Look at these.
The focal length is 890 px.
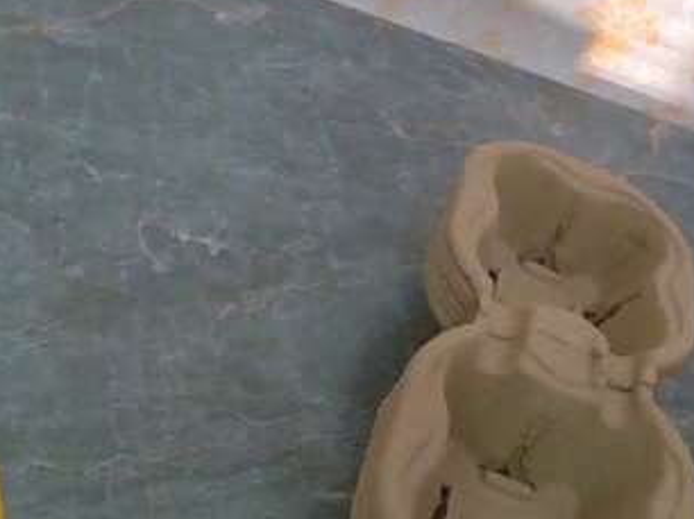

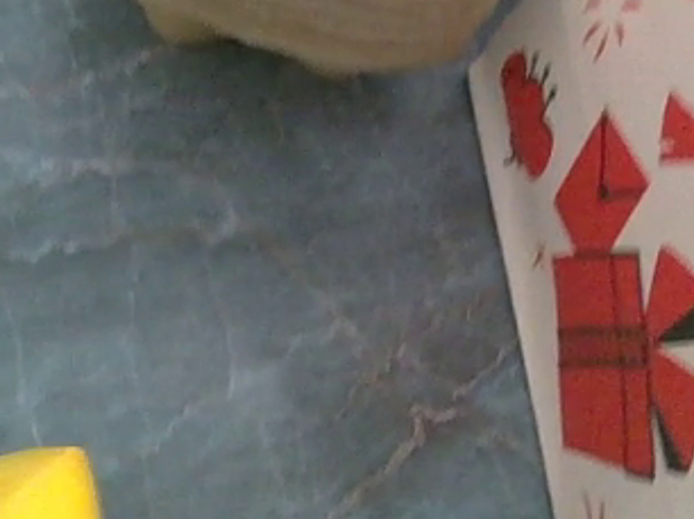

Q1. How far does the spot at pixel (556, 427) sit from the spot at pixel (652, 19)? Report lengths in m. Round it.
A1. roughly 0.10 m

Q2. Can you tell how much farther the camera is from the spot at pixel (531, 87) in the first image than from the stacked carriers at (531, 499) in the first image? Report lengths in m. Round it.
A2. roughly 0.23 m

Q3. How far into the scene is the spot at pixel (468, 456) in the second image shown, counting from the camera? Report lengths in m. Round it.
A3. roughly 0.22 m

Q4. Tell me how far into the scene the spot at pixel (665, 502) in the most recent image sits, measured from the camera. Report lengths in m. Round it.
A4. roughly 0.18 m

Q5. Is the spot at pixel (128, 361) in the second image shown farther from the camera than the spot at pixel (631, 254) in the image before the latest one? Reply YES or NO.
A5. NO

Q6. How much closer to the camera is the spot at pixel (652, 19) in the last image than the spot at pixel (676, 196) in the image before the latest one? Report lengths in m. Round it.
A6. 0.34 m

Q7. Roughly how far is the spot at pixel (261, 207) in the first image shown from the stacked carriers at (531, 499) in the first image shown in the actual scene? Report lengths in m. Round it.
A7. roughly 0.17 m

